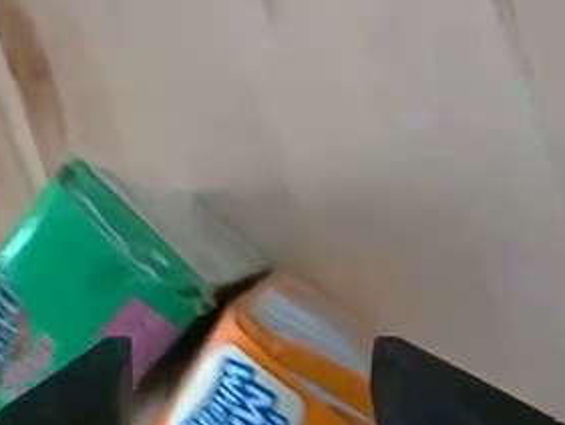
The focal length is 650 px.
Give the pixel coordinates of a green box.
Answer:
(37, 311)

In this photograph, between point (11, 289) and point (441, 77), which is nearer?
point (11, 289)

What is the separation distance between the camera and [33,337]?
132mm

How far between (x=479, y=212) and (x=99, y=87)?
0.151m

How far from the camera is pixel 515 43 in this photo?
246 millimetres

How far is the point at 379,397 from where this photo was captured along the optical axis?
0.103m

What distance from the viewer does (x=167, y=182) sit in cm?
25.1

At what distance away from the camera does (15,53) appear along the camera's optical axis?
0.853ft

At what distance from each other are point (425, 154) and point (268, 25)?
7.6cm

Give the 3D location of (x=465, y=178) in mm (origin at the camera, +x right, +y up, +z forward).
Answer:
(64, 12, 243)

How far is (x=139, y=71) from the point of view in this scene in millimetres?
255

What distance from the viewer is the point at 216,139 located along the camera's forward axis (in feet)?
0.823

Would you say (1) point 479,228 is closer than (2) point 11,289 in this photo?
No

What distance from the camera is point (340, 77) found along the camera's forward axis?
0.817 feet

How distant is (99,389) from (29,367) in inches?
2.43

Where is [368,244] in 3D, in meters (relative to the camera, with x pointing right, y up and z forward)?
(0.031, -0.012, 0.244)

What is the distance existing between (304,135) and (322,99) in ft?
0.049
